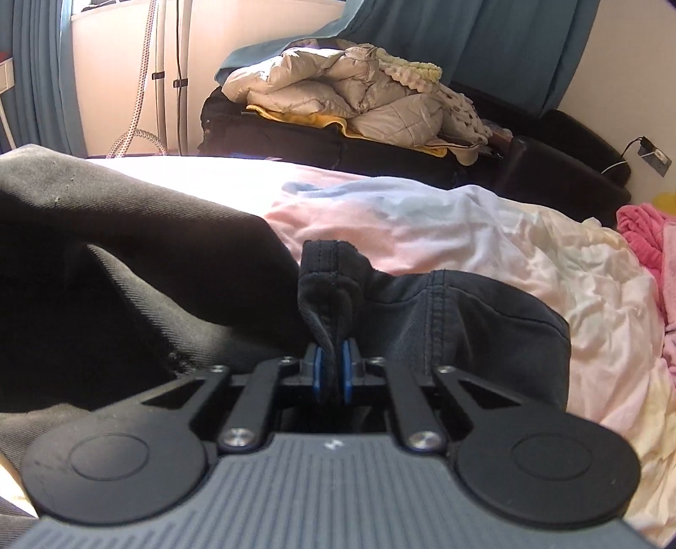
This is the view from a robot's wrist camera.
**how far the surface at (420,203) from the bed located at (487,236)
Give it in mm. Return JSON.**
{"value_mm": 72}

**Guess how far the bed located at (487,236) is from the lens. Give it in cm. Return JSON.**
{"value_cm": 27.6}

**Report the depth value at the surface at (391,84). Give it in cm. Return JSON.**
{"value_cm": 75.7}

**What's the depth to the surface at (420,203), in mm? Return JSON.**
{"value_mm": 286}

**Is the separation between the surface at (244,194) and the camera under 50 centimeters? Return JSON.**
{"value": true}

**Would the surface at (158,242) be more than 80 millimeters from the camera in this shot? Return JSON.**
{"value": true}

